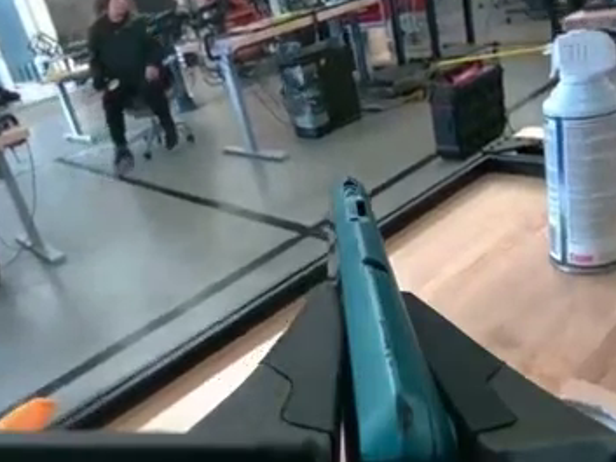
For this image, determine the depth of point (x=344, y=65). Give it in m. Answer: 4.40 metres
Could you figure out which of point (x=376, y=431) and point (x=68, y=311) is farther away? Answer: point (x=68, y=311)
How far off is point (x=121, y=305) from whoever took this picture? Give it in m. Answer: 2.65 metres
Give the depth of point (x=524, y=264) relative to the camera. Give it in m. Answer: 0.59 metres
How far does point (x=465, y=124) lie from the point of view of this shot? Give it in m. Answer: 3.40 metres
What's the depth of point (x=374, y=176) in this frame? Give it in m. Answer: 3.42 metres
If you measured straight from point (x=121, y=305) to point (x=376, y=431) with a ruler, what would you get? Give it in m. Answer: 2.76 metres
